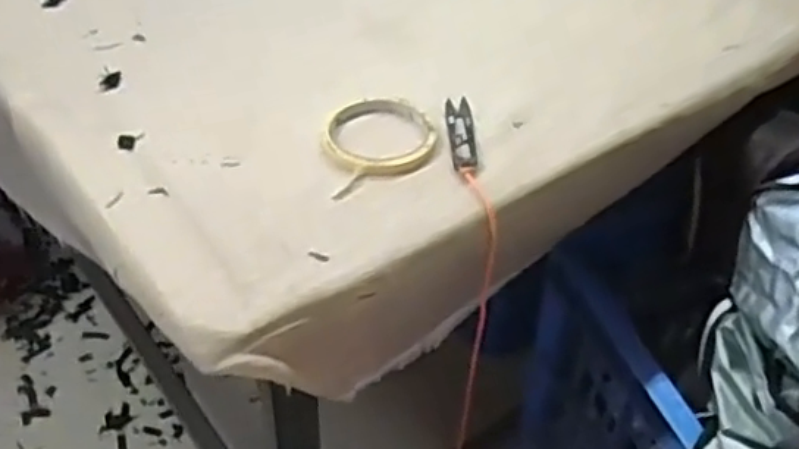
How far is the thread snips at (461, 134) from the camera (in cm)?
69.3
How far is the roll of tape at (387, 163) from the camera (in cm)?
68.0
